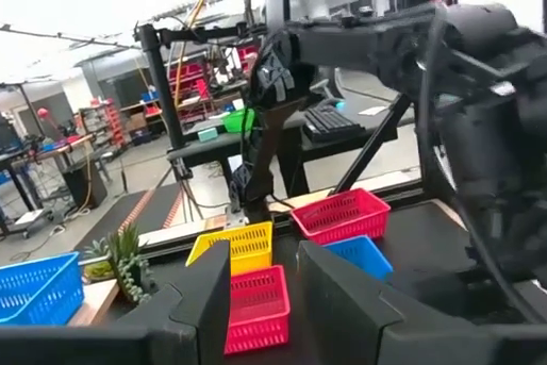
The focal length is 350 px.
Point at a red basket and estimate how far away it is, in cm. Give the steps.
Position in the image: (260, 301)
Endpoints: (247, 272), (260, 347)
Size in pixels = sqrt((260 - 247)^2 + (347 - 272)^2) = 76 px
True size: about 11.2 cm
Depth = focal length * true size / size in pixels = 350 * 11.2 / 76 = 51.6 cm
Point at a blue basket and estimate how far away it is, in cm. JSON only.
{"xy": [19, 288], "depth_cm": 41.8}
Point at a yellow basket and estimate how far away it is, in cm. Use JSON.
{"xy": [250, 237], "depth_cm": 68.8}
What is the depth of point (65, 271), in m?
0.37
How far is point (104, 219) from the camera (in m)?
3.61
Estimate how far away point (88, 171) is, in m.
4.13
